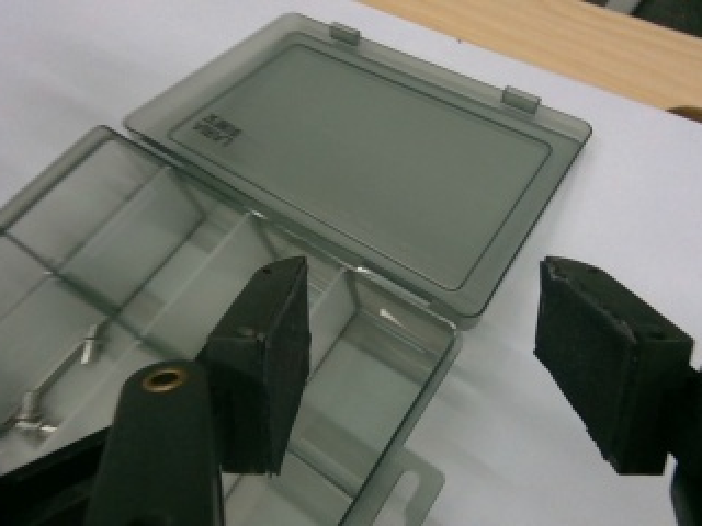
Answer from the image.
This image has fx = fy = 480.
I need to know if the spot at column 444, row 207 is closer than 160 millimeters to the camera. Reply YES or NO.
NO
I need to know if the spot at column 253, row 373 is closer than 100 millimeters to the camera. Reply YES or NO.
YES
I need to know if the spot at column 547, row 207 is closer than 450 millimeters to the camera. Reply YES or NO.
YES
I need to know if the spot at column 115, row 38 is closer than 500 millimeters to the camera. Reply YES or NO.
YES
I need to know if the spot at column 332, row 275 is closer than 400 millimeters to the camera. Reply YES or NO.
YES
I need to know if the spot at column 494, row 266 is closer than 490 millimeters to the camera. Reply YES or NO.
YES
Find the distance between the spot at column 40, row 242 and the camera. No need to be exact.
226 millimeters or so.
